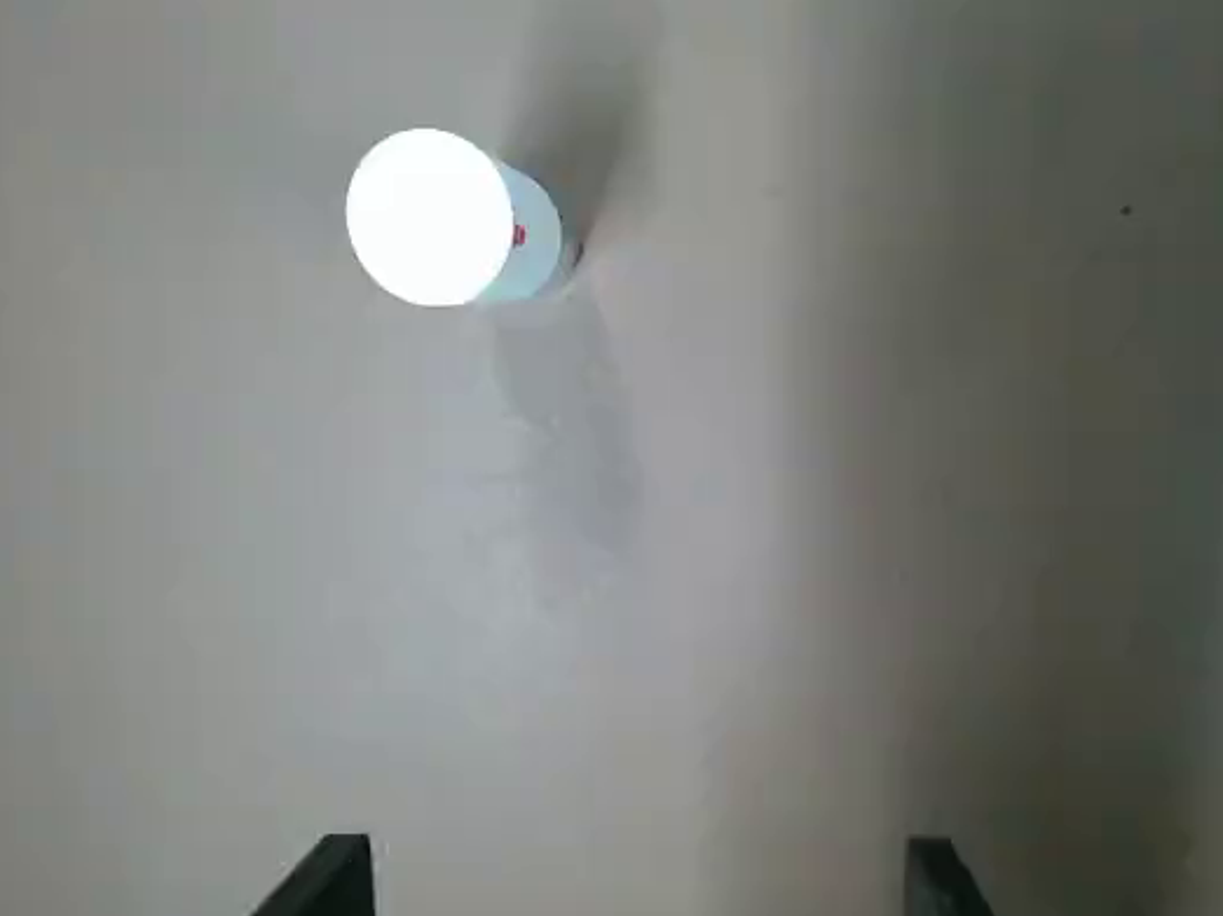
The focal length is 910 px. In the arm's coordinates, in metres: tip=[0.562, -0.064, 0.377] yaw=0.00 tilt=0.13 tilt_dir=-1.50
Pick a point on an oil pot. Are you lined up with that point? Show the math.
Oil pot: pixel (436, 214)
Going straight down, the gripper lands at: (683, 476)
Offset right in the picture ≈ -0.082 m
Offset up in the picture ≈ 0.124 m
Picture right, in the arm's axes = (cos(yaw), sin(yaw)) = (cos(0.00), sin(0.00)) = (1.000, 0.000)
Picture up, in the arm's axes = (-sin(yaw), cos(yaw)) = (0.000, 1.000)
Move = offset right × picture right + offset up × picture up = -0.082 × (1.000, 0.000) + 0.124 × (0.000, 1.000) = (-0.082, 0.124) m
Target = tip + move = (0.562, -0.064) + (-0.082, 0.124) = (0.480, 0.060) m
Distance to move = √((-0.082)² + 0.124²) = 0.149 m
Lined up (within 0.02 m)? 0.149 ≥ 0.02, so no
